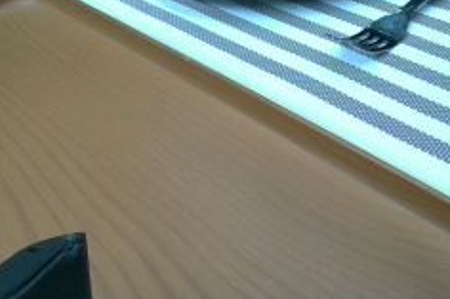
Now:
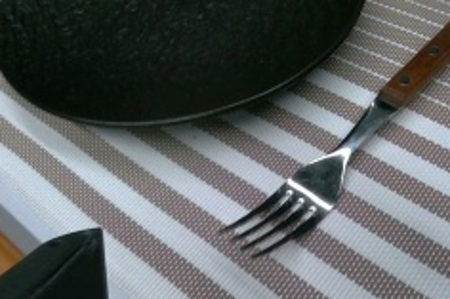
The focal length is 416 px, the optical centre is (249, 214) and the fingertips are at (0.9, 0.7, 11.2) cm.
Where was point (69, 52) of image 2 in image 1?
out of view
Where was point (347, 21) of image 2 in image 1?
out of view
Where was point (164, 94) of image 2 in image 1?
out of view
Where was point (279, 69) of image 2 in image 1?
out of view
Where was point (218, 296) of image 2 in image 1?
[328, 89]
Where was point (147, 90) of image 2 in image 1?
out of view
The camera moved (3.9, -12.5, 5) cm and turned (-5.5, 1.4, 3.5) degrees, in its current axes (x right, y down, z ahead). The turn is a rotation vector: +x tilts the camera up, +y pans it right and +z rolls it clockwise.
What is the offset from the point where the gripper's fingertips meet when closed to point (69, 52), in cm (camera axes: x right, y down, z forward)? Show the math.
In image 1: out of view, so can't triangulate
Estimated depth ≈ 23.2 cm
Right of the camera ≈ -10.1 cm
Down from the camera ≈ -9.2 cm
From the fingertips = (right, down, depth) - fingertips = (-10.1, -9.2, 23.2) - (0.9, 0.7, 11.2) = (-11.0, -9.9, 12.0) cm
Would closing now pinch that exact spot? no
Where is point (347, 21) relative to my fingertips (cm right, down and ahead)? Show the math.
In image 1: out of view, so can't triangulate
Estimated depth ≈ 20.1 cm
Right of the camera = (x - centre x) · depth / focal length = (347 - 249) · 20.1 / 416 = 4.7 cm
Down from the camera = (y - centre y) · depth / focal length = (21 - 214) · 20.1 / 416 = -9.3 cm
From the fingertips = (right, down, depth) - fingertips = (4.7, -9.3, 20.1) - (0.9, 0.7, 11.2) = (3.8, -10.0, 8.9) cm
Would closing now pinch that exact spot? no
